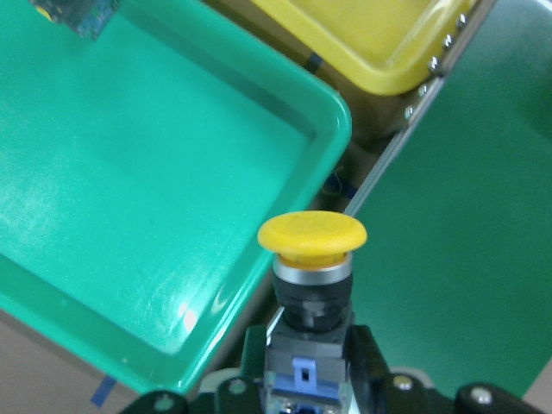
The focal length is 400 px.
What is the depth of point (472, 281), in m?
0.25
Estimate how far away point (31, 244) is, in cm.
30.5
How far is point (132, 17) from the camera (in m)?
0.28
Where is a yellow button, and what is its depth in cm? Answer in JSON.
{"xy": [309, 239], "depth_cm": 13.0}
